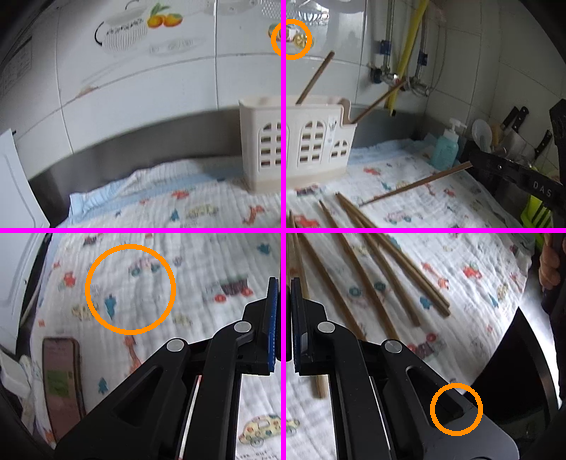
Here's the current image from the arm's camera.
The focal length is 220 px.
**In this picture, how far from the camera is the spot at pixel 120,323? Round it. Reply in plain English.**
The distance from the camera to the spot at pixel 120,323 is 17cm.

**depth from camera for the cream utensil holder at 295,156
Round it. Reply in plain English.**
The camera sees the cream utensil holder at 295,156 at a depth of 32cm.

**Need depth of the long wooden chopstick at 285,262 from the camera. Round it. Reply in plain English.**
In this image, the depth of the long wooden chopstick at 285,262 is roughly 25cm.

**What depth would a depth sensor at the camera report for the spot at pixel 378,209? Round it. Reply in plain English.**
From the viewpoint of this photo, the spot at pixel 378,209 is 34cm away.

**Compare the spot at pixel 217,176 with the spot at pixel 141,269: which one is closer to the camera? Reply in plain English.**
Weighing the spot at pixel 217,176 against the spot at pixel 141,269 for camera distance, the nearer is the spot at pixel 141,269.

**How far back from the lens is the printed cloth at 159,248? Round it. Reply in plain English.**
The range from the camera to the printed cloth at 159,248 is 25cm.

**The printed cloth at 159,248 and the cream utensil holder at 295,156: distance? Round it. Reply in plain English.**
The printed cloth at 159,248 and the cream utensil holder at 295,156 are 24cm apart.

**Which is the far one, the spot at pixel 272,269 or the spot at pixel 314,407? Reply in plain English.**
Ranking the spot at pixel 272,269 and the spot at pixel 314,407 by depth, the farther comes out as the spot at pixel 272,269.

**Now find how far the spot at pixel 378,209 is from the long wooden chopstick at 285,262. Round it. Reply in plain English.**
distance from the long wooden chopstick at 285,262 to the spot at pixel 378,209 is roughly 19cm

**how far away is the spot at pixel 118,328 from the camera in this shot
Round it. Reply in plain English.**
In camera coordinates, the spot at pixel 118,328 has a depth of 17cm.

